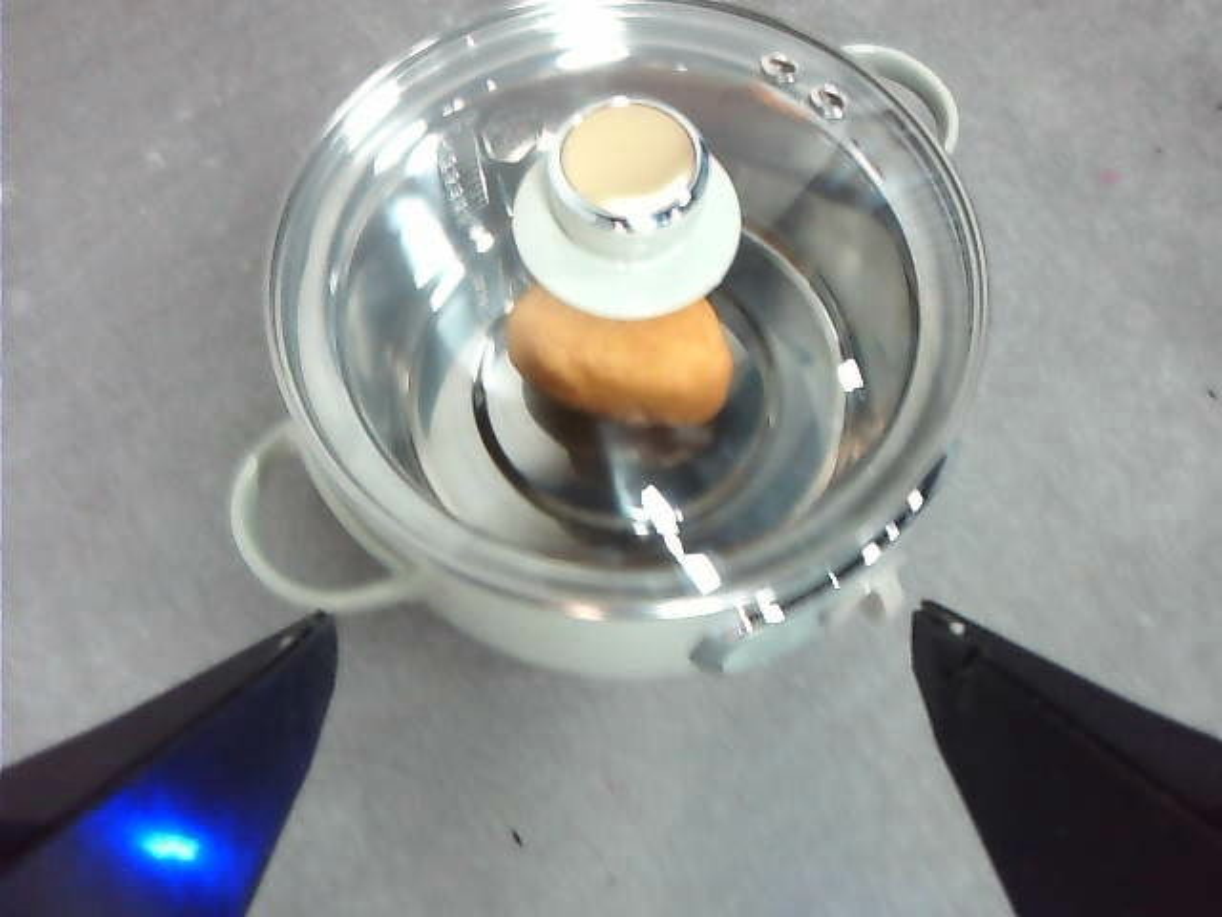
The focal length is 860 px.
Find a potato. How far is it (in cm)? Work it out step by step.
Location: (623, 360)
Edges: (509, 348), (733, 366)
Span in the image = √((733 − 509)² + (366 − 348)²) = 225 px
Actual span ≈ 8.8 cm
Distance = focal length × actual span / span in the image = 860 × 8.8 / 225 = 33.6 cm
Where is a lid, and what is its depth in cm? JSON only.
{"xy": [631, 316], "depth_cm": 26.7}
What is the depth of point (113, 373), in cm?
44.1
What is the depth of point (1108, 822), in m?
0.09
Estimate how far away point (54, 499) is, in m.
0.42
